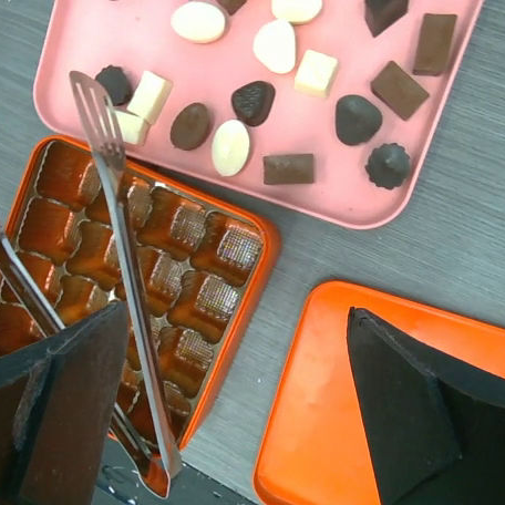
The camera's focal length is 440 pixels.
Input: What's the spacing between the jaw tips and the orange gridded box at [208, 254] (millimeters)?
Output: The fingertips are 185 millimeters from the orange gridded box at [208, 254].
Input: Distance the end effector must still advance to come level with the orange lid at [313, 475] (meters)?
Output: About 0.007 meters along the axis.
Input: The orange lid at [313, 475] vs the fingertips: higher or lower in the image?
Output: In the image, the orange lid at [313, 475] appears lower than the fingertips.
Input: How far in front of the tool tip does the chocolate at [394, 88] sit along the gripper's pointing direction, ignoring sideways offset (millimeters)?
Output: Something like 196 millimeters.
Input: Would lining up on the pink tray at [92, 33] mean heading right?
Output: no
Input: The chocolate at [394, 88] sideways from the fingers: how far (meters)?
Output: Probably 0.104 meters right.
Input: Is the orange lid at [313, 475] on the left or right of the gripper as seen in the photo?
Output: Right.
